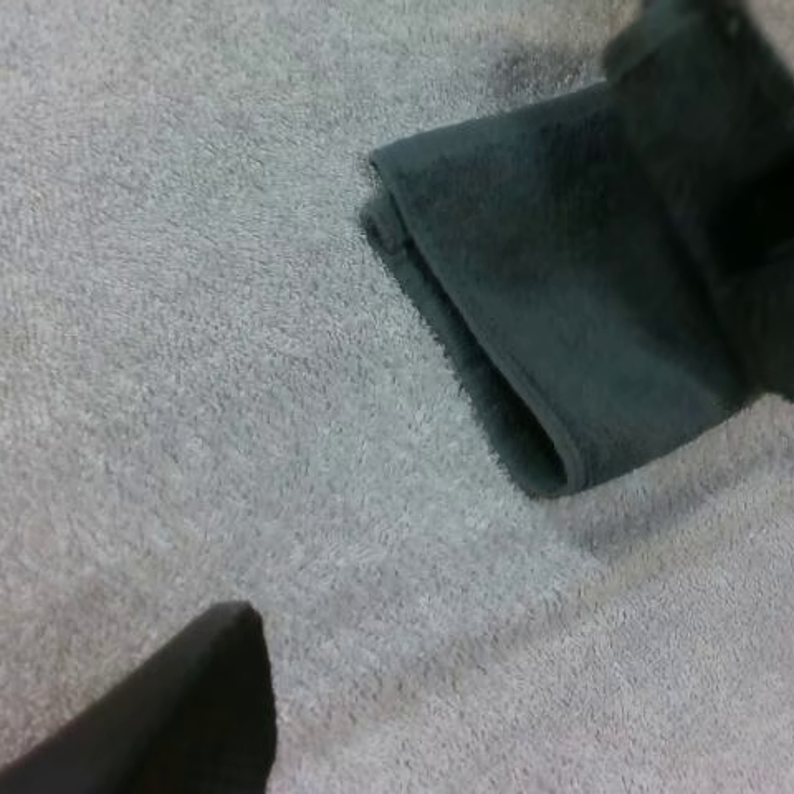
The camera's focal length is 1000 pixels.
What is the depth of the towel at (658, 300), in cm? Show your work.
Actual size ≈ 13.5 cm
Edge pixels: (553, 101), (722, 421)
Size in the image = sqrt((722 - 553)^2 + (421 - 101)^2) = 362 px
Distance from the camera = focal length * actual size / size in the image = 1000 * 13.5 / 362 = 37.3 cm
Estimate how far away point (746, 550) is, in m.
0.373
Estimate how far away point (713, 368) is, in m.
0.378
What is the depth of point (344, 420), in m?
0.318
